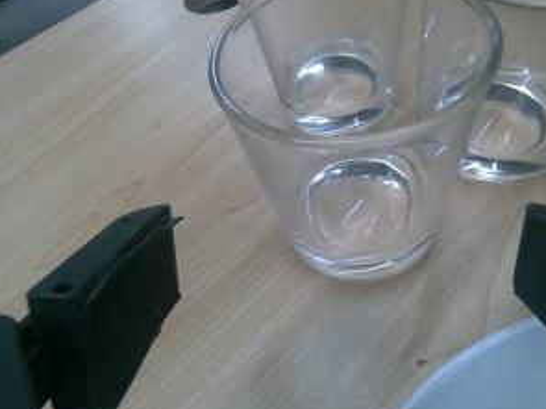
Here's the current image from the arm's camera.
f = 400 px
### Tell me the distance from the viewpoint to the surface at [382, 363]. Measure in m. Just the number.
0.134

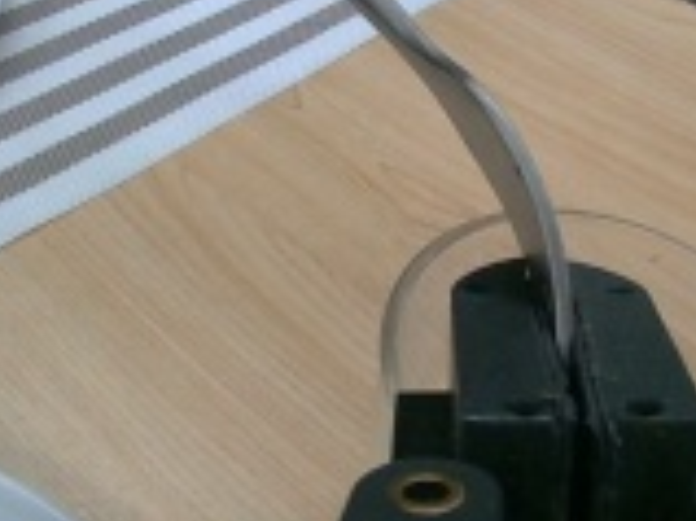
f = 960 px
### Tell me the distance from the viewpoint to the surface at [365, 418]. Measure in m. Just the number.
0.242

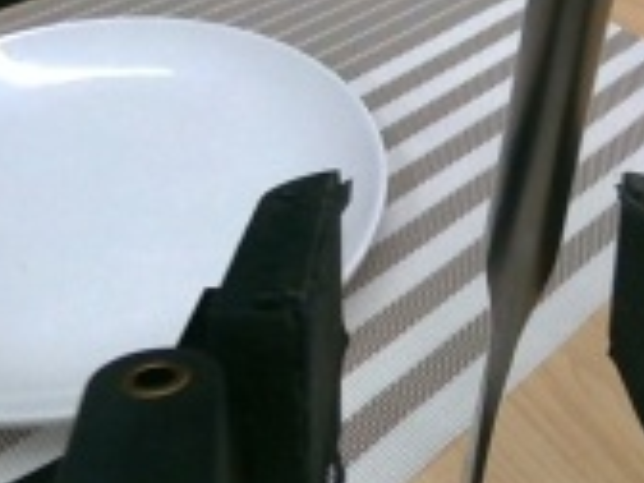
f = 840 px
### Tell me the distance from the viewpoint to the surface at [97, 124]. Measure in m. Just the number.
0.333

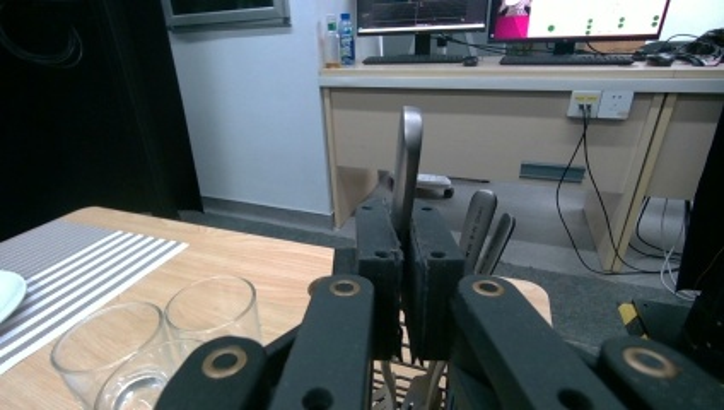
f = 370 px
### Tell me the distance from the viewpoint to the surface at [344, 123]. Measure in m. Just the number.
1.582

